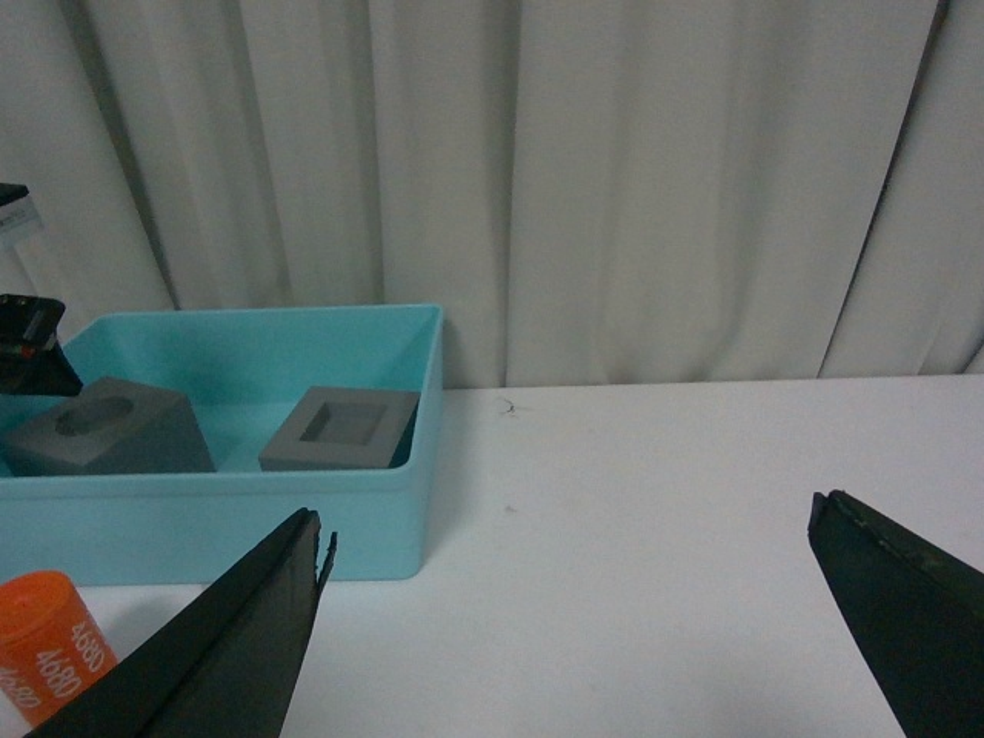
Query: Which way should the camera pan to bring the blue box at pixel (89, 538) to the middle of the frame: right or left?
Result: left
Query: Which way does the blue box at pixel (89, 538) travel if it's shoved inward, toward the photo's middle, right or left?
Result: right
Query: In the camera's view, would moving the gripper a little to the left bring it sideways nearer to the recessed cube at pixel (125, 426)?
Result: yes
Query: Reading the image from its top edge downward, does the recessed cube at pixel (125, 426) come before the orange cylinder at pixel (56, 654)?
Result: yes
